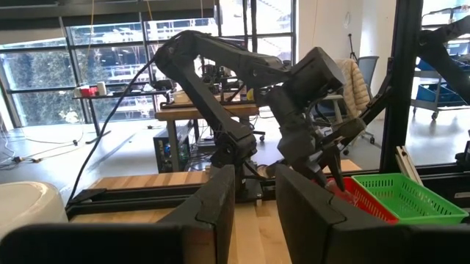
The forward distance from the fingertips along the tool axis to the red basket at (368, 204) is 270 millimeters.
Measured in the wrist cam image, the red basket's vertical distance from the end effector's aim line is 215 millimeters down.
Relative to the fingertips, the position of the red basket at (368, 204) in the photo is lower.
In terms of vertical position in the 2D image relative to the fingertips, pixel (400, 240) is further down.
